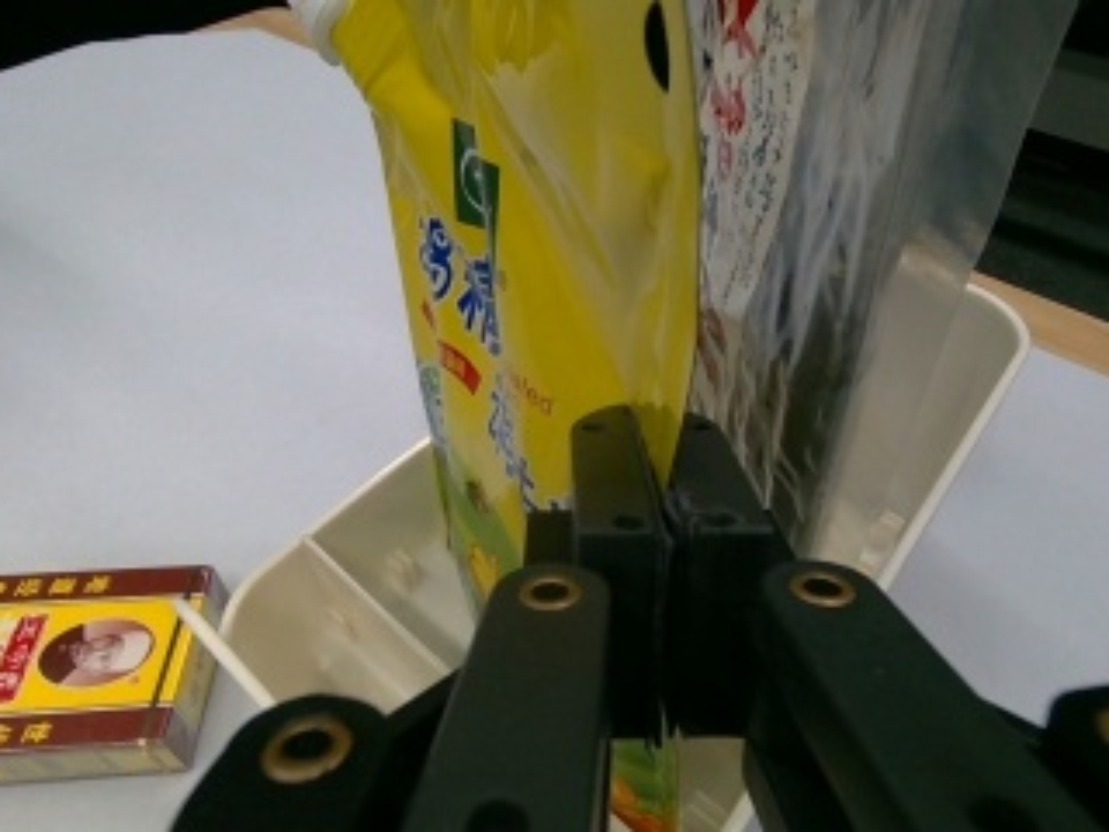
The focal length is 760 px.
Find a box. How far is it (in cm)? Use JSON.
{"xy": [25, 677], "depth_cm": 22.1}
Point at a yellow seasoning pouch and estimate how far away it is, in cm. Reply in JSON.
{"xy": [521, 247], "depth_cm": 10.2}
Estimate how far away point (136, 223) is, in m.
0.424
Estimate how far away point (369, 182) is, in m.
0.461
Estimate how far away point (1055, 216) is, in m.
1.696
